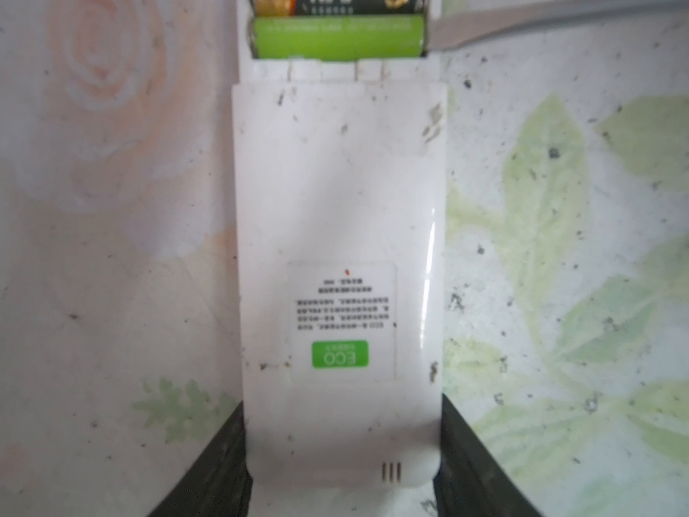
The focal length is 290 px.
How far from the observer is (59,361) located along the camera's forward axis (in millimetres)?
97

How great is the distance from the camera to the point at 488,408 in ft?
0.324

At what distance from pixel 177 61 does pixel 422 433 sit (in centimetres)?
12.6

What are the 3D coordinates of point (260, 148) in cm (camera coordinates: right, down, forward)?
(-2.3, -2.8, 7.9)

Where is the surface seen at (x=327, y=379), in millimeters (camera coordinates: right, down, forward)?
(-5, 33, 85)

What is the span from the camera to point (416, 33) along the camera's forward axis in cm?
7.8

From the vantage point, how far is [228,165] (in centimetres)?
8.8

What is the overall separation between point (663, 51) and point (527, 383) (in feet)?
0.336

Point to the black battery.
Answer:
[333,5]

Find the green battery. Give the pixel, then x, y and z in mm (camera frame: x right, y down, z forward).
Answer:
(338,36), at (-2, -57, 77)

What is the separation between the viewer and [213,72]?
85 mm

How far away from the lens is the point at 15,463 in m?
0.101

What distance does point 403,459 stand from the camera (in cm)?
8.7

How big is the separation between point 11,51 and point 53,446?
0.390 feet

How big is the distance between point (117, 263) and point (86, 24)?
0.067m

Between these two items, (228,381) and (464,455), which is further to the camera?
(228,381)

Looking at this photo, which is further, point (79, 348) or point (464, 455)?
point (79, 348)

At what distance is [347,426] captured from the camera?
86mm
